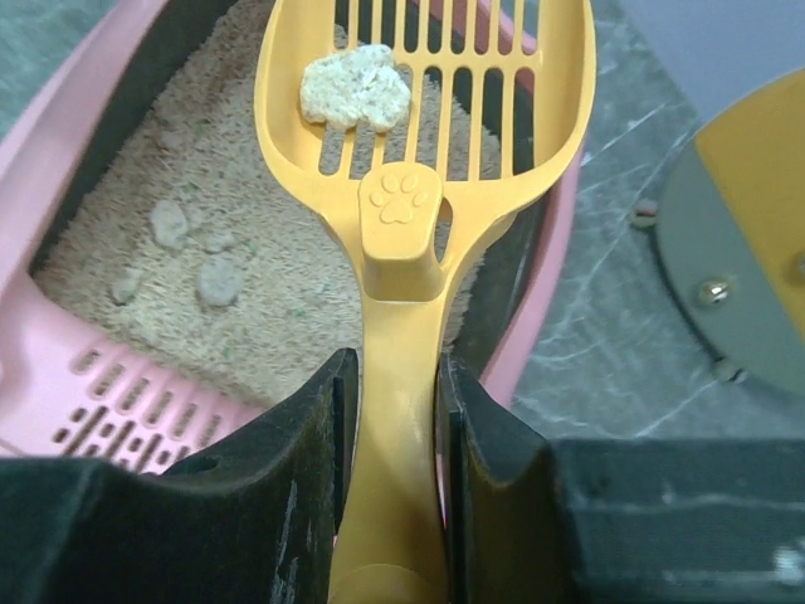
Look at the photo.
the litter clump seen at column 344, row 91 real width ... 1.4 inches
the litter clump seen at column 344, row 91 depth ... 7.2 inches
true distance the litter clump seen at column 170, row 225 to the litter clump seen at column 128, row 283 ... 1.5 inches
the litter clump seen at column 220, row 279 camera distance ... 12.1 inches
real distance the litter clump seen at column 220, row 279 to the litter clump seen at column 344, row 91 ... 6.4 inches
